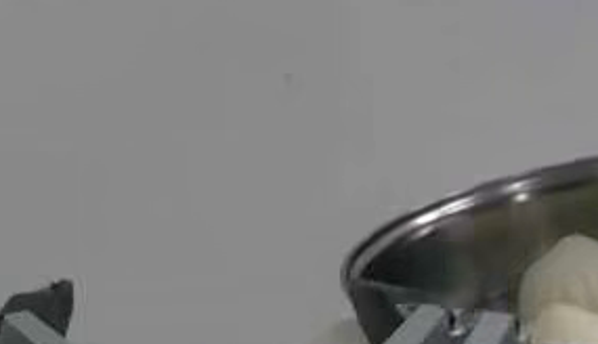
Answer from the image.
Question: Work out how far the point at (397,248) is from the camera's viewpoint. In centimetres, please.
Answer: around 43.9 centimetres

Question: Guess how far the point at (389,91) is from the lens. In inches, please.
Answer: around 26.2 inches

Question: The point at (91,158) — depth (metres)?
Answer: around 0.613 metres

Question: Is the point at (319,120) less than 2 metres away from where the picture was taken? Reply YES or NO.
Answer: YES

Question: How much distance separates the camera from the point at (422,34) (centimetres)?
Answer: around 66.5 centimetres

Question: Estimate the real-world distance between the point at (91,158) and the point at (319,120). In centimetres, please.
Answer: around 21.5 centimetres

